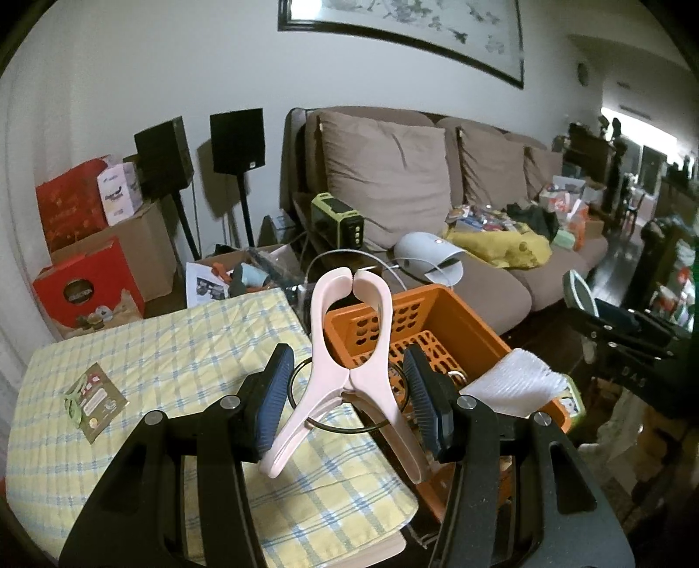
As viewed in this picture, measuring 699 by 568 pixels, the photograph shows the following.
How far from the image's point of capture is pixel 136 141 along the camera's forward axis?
518 mm

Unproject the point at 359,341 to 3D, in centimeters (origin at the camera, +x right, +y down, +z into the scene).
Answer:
(2.1, 9.9, 43.6)

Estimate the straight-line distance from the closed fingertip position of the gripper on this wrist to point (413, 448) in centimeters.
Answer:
5.9

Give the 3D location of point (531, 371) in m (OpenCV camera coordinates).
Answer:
(0.237, 0.116, 0.274)

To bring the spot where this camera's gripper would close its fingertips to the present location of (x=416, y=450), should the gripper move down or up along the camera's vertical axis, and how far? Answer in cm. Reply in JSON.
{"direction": "down", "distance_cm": 3.0}

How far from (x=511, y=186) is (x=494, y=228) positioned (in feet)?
1.718

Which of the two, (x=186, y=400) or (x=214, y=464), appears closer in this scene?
(x=214, y=464)

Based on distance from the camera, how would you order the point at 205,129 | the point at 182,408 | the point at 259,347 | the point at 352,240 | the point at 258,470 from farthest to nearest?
the point at 205,129
the point at 352,240
the point at 259,347
the point at 182,408
the point at 258,470

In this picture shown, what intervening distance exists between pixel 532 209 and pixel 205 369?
4.511 feet

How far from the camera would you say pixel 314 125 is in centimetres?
85.4

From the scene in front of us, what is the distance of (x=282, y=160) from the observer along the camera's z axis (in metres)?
1.031

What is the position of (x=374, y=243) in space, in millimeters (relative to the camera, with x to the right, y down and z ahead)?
(92, -123, 883)

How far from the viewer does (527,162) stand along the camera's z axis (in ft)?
4.012

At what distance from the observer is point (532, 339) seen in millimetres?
1073

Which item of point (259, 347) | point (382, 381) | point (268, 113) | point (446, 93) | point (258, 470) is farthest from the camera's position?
point (446, 93)

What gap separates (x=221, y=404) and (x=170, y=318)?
37.3cm

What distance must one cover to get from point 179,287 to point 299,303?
0.428m

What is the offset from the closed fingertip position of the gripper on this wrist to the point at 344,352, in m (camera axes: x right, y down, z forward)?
(-0.002, 0.056, 0.204)

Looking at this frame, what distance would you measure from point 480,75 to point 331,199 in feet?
4.757

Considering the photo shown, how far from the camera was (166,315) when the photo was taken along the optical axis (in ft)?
1.196

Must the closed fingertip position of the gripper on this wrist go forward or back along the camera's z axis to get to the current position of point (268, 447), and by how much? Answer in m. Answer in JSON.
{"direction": "back", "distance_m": 0.057}

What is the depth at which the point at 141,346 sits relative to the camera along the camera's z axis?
1.005 feet

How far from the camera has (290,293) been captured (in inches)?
26.23

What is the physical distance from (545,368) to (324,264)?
0.454m

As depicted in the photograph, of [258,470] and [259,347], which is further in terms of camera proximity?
[259,347]

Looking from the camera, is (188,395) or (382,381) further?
(188,395)

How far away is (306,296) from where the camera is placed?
636 mm
